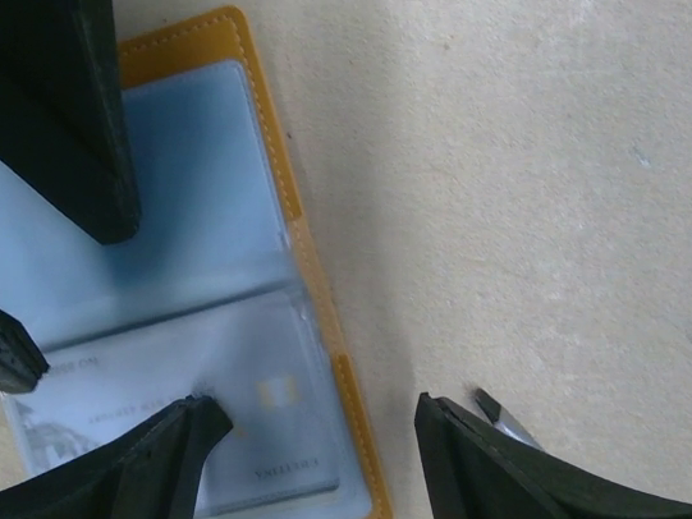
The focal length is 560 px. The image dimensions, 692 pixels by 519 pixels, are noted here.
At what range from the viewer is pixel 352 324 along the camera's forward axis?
16.5 cm

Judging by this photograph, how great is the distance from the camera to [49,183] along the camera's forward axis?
0.429 feet

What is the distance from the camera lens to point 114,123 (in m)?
0.116

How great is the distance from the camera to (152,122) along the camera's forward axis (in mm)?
144

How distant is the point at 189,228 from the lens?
14.7cm

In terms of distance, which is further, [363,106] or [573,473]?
[363,106]

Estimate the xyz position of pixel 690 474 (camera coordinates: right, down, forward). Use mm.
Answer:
(105, 66, 171)

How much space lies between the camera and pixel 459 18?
151mm

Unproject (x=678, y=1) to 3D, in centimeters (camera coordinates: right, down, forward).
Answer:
(8.6, -6.6, 15.0)

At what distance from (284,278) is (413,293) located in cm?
4.0

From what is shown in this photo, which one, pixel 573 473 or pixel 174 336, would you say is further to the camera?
pixel 174 336

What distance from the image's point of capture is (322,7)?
0.495 feet

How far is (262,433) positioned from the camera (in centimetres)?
15.0

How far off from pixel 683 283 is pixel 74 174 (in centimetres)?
16.5

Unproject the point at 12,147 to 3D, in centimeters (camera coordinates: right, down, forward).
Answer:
(-7.6, -2.6, 12.4)

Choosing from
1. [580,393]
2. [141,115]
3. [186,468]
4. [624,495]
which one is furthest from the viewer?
[580,393]

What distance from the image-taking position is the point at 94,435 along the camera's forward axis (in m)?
0.152

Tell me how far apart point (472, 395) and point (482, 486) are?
0.238 feet

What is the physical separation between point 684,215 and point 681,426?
0.064 meters

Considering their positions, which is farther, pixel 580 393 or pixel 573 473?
pixel 580 393

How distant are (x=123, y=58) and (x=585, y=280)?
0.463ft

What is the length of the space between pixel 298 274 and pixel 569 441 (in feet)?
0.321

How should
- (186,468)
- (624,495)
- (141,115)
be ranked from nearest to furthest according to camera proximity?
(624,495) → (186,468) → (141,115)
